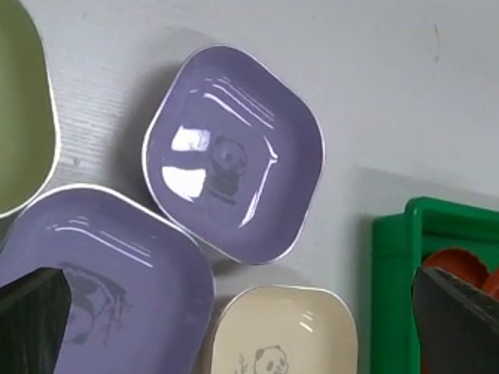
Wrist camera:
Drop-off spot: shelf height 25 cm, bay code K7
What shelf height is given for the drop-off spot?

The shelf height given is 25 cm.

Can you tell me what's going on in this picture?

Several small rounded-square dishes in purple, green and cream, some with panda designs, sit on a pale surface near a green container with reddish-orange items inside.

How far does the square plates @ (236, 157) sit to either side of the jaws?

The lateral offset of the square plates @ (236, 157) from the gripper fingertips is 1.2 cm left.

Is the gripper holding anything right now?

No, the gripper doesn't appear to be holding anything.

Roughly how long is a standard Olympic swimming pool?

A standard Olympic swimming pool is 50 metres long.

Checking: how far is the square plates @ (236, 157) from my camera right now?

The square plates @ (236, 157) sits 46.0 cm from the camera.

